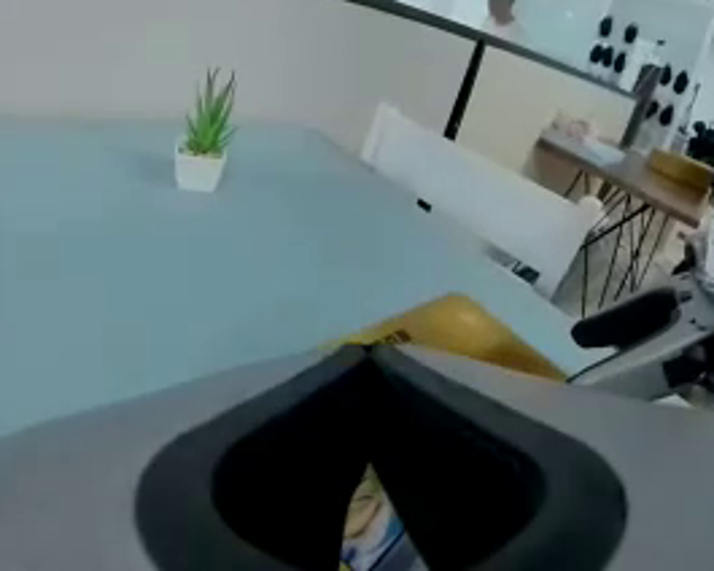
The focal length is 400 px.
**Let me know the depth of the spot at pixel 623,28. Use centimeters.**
About 350.6 centimetres

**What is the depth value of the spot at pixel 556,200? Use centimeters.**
About 48.3 centimetres

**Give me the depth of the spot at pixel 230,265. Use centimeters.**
About 35.2 centimetres

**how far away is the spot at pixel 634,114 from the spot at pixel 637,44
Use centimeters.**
About 226.3 centimetres

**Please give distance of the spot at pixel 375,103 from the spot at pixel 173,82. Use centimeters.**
About 42.0 centimetres

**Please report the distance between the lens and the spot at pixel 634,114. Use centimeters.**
About 232.4 centimetres

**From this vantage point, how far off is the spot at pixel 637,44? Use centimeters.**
About 348.5 centimetres

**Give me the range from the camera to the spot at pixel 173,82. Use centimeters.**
About 51.6 centimetres

